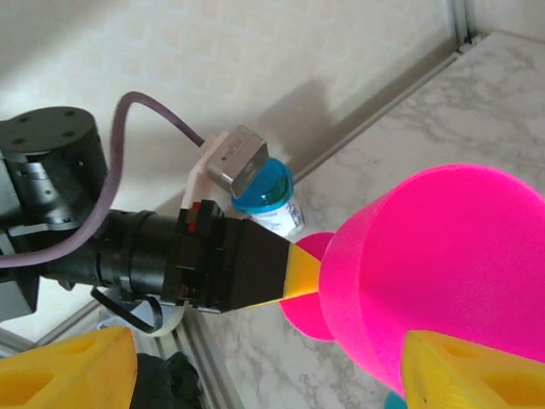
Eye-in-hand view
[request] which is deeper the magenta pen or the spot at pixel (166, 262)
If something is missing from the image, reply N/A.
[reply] N/A
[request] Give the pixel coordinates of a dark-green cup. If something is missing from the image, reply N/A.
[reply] N/A
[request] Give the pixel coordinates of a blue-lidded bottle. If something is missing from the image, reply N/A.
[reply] (268, 194)
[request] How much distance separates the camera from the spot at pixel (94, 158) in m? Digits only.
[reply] 0.247
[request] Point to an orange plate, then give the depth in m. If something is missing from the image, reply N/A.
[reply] N/A
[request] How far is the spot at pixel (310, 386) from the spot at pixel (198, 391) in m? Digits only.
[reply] 0.164
